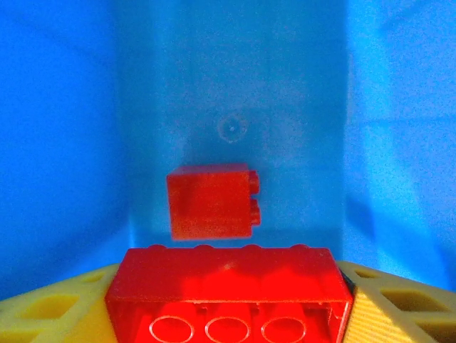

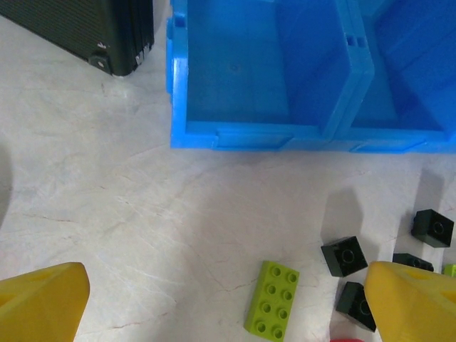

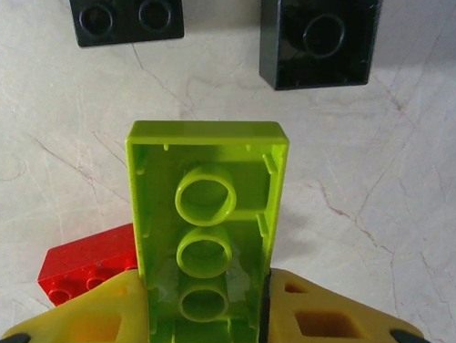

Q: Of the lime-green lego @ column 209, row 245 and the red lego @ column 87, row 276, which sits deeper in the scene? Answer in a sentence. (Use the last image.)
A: The red lego is farther.
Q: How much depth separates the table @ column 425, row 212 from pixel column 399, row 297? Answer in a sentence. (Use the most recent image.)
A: It's 1.2 inches deeper.
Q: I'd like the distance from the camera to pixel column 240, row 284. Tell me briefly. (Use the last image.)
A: 3.6 inches or so.
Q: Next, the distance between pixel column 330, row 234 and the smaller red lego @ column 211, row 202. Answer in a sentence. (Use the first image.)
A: It comes to 3.0 inches.
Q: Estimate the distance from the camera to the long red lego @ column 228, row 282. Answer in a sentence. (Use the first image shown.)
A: I'd estimate 2.8 inches.
